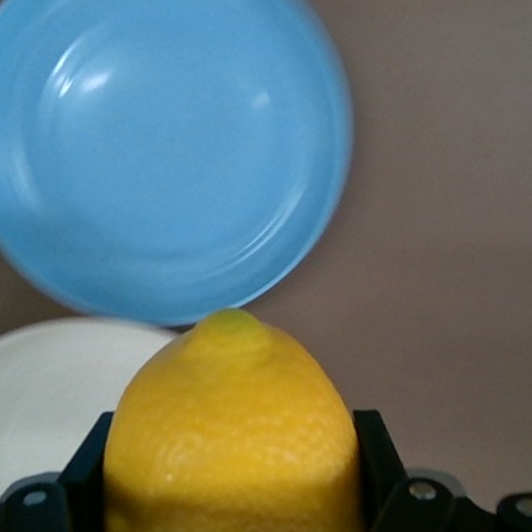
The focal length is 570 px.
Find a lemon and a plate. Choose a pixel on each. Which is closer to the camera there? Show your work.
Lemon: at (231, 465), depth ≈ 11.2 cm
Plate: at (155, 116), depth ≈ 30.5 cm
Compare the depths: 11.2 < 30.5
Closer: lemon
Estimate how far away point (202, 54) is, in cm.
30.1
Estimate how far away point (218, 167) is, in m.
0.311
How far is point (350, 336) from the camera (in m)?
0.339
